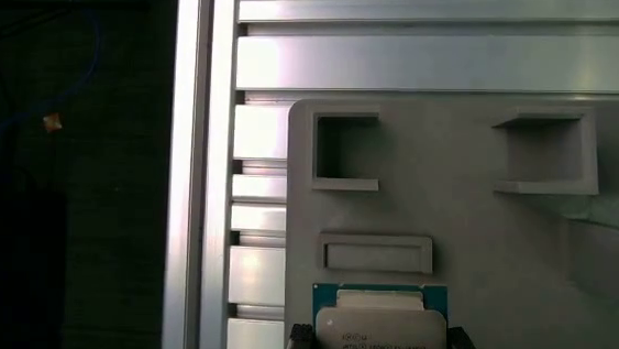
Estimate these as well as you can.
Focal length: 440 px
What's the physical length of the grey plastic block located at (341,251) in cm? No need to be exact. Reply in plain English. My estimate is 6 centimeters.
Can you estimate how wide the grey plastic block located at (341,251) actually is in cm? No need to be exact. Reply in plain English. I'd estimate 2 centimeters.
